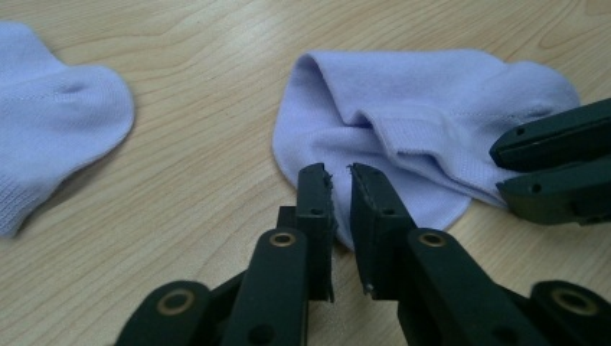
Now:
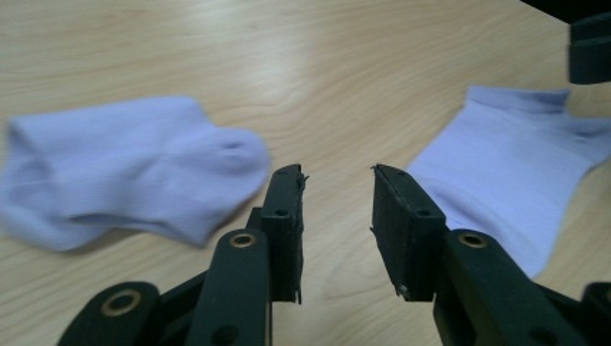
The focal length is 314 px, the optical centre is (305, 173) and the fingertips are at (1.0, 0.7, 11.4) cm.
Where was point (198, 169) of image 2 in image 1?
[15, 125]
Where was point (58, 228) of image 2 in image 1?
out of view
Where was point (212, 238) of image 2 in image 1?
[33, 223]
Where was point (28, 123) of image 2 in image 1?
out of view
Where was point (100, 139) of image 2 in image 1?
out of view
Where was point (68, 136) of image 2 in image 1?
out of view
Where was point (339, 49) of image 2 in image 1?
out of view
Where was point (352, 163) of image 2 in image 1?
[257, 106]
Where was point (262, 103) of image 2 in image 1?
[144, 32]
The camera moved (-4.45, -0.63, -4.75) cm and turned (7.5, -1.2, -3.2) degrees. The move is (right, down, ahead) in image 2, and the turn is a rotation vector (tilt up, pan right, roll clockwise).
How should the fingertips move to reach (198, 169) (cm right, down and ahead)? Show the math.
In image 1: (15, 125)
Lens distortion: small
With the camera's turn undone = (15, 125) rotated by (-7.5, 1.2, 3.2) degrees = (33, 152)
Shift in x = 33 − 198 = -165 px
Pixels from centre = 33 − 305 = -272 px
Depth = (focal length × move right − pixels from centre × move ahead) ÷ shift = (314 × (-4.45) − (-272) × (-4.75)) ÷ (-165) = (-1397.3 − 1292) ÷ (-165) = -2689.3 ÷ (-165) = 16.3 cm
Right of the camera = (x − centre x) × depth ÷ focal length = (198 − 305) × 16.3 ÷ 314 = -5.6 cm
Down from the camera = (y − centre y) × depth ÷ focal length = (169 − 173) × 16.3 ÷ 314 = -0.2 cm
From the fingertips = (right, down, depth) − fingertips = (-5.6, -0.2, 16.3) − (1.0, 0.7, 11.4) = (-6.6, -0.9, 4.9) cm
Between the fingers? no
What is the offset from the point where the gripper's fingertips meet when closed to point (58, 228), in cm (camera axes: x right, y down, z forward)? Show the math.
In image 1: out of view, so can't triangulate
Depth ≈ 13.7 cm
Right of the camera = (x − centre x) × depth ÷ focal length = (58 − 305) × 13.7 ÷ 314 = -10.8 cm
Down from the camera = (y − centre y) × depth ÷ focal length = (228 − 173) × 13.7 ÷ 314 = 2.4 cm
From the fingertips = (right, down, depth) − fingertips = (-10.8, 2.4, 13.7) − (1.0, 0.7, 11.4) = (-11.8, 1.7, 2.3) cm
Between the fingers? no
